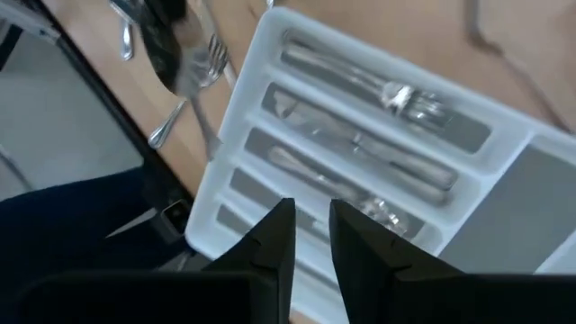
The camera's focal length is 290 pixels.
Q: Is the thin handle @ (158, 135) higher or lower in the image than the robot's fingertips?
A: Higher.
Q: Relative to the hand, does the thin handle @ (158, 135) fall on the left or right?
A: Left.
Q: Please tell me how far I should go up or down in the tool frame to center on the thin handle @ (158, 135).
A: Down: 2.2 inches.
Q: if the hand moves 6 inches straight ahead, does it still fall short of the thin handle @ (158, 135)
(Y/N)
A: Y.
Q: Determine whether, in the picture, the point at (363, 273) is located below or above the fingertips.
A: Below.
